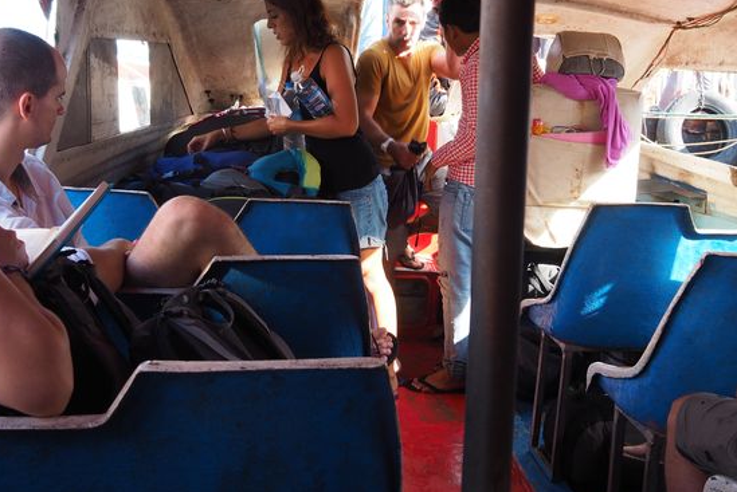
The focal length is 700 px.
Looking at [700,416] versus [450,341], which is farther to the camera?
[450,341]

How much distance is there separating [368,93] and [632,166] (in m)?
1.25

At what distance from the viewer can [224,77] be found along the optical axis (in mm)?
4986

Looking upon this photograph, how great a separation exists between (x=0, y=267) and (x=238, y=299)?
0.45 metres

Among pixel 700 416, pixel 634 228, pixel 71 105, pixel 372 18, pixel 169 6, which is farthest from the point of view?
pixel 372 18

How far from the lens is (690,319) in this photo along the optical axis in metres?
1.74

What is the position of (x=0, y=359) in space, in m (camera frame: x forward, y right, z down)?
(0.99, -0.53, 0.16)

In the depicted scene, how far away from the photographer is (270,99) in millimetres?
2962

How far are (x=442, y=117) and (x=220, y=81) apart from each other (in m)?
1.76

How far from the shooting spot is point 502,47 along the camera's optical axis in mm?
719

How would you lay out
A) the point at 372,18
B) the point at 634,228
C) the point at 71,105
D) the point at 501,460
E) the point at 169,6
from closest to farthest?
the point at 501,460
the point at 634,228
the point at 71,105
the point at 169,6
the point at 372,18

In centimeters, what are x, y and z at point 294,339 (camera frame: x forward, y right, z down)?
(165, -17, 22)

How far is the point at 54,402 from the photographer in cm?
103

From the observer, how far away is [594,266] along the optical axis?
2.34 m

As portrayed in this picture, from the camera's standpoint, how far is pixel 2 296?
0.99m

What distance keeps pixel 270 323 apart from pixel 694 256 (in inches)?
60.3

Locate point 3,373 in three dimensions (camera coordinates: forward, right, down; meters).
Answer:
(0.99, -0.52, 0.18)

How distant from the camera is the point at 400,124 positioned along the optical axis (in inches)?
137

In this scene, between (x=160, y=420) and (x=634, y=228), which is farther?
(x=634, y=228)

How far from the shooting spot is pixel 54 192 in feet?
6.72

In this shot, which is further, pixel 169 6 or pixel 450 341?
pixel 169 6

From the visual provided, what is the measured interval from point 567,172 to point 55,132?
83.7 inches

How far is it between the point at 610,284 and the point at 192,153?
2.10m
